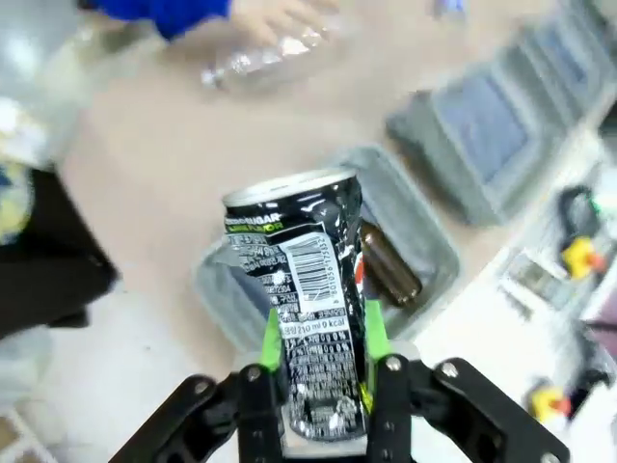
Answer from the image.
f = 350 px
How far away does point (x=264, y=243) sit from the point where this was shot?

about 11.4 cm

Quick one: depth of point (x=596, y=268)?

about 70.9 cm

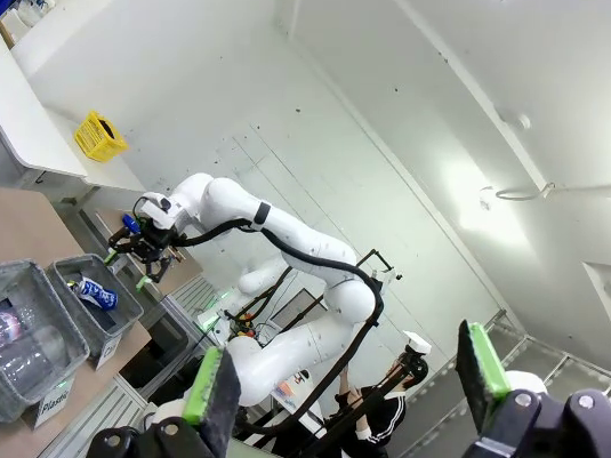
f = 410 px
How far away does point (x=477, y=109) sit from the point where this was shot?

about 208.4 cm

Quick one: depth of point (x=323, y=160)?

about 357.7 cm

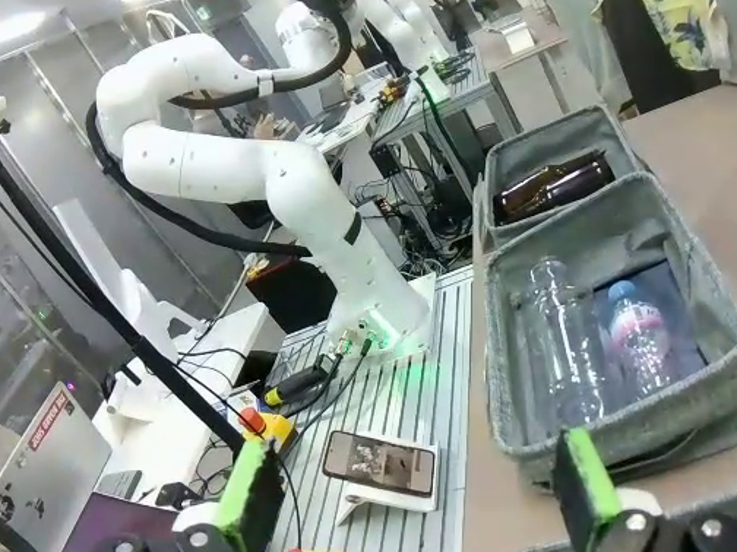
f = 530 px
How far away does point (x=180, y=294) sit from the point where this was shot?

about 356.6 cm

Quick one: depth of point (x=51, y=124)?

about 287.3 cm

